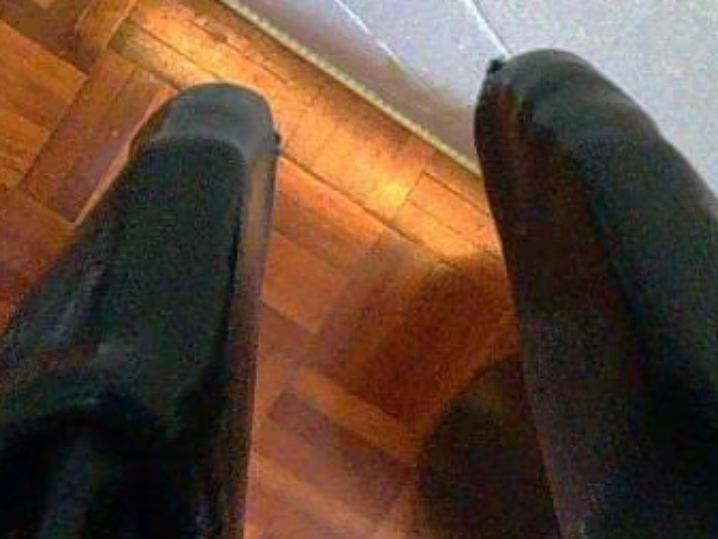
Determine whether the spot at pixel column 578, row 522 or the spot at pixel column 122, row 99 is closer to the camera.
The spot at pixel column 578, row 522.
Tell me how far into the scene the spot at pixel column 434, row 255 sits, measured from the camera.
722 millimetres.
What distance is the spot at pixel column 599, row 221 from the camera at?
68 millimetres.
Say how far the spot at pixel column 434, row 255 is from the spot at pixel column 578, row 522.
646 millimetres.
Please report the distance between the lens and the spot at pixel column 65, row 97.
658 millimetres.
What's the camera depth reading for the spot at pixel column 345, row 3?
449 millimetres.
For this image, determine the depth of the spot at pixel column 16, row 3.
637 millimetres.
